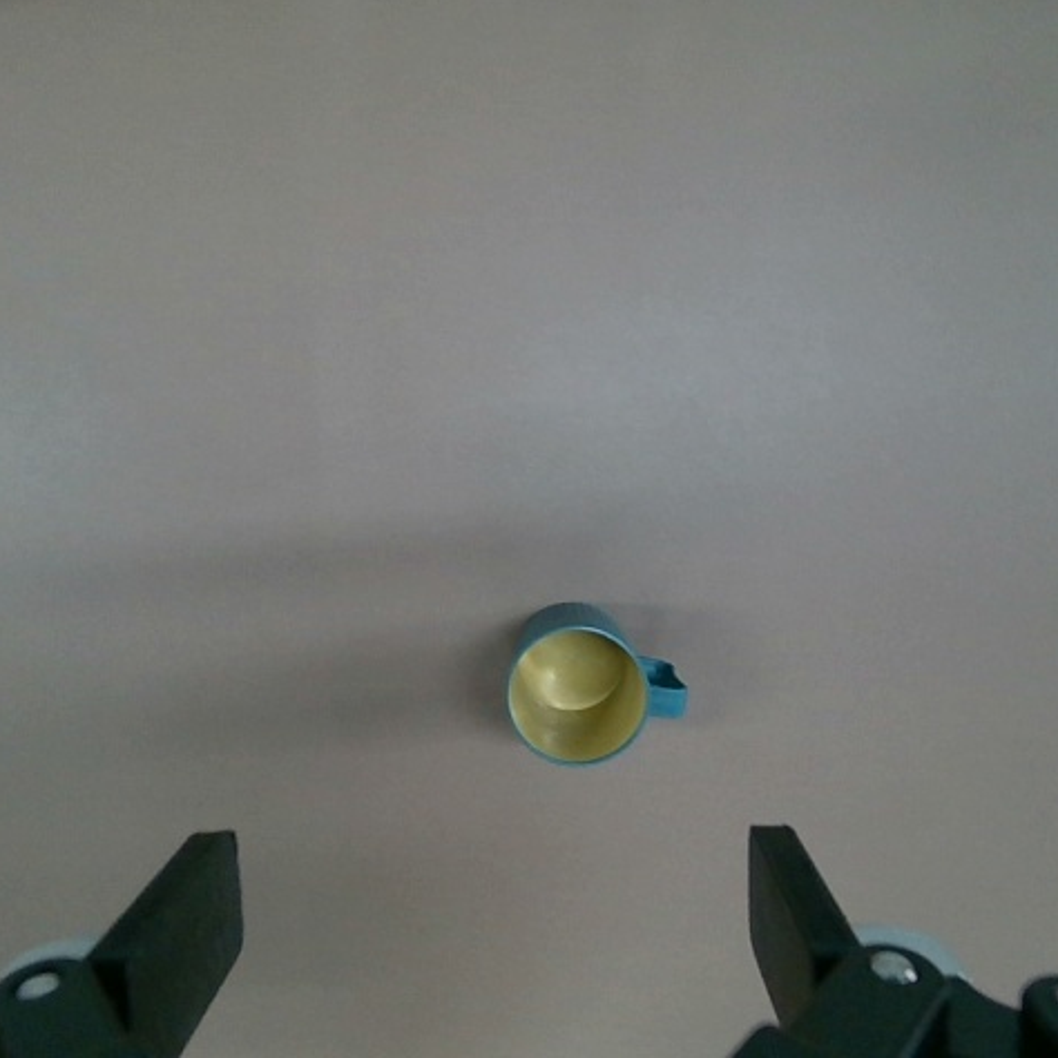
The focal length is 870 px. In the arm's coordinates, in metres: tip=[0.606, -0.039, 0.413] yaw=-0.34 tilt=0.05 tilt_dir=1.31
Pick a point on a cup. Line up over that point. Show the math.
Cup: pixel (574, 690)
Spot straight below the gripper: (533, 572)
Error right in the picture ≈ 0.027 m
Error up in the picture ≈ -0.080 m
Picture right, in the arm's axes = (cos(yaw), sin(yaw)) = (cos(-0.34), sin(-0.34)) = (0.943, -0.333)
Picture up, in the arm's axes = (-sin(yaw), cos(yaw)) = (0.333, 0.943)
Move = error right × picture right + error up × picture up = 0.027 × (0.943, -0.333) + (-0.080) × (0.333, 0.943) = (-0.001, -0.084) m
Goal = tip + move = (0.606, -0.039) + (-0.001, -0.084) = (0.605, -0.123) m
Length of the move = √((-0.001)² + (-0.084)²) = 0.084 m
Lined up before the move (within 0.02 m)? 0.084 ≥ 0.02, so no
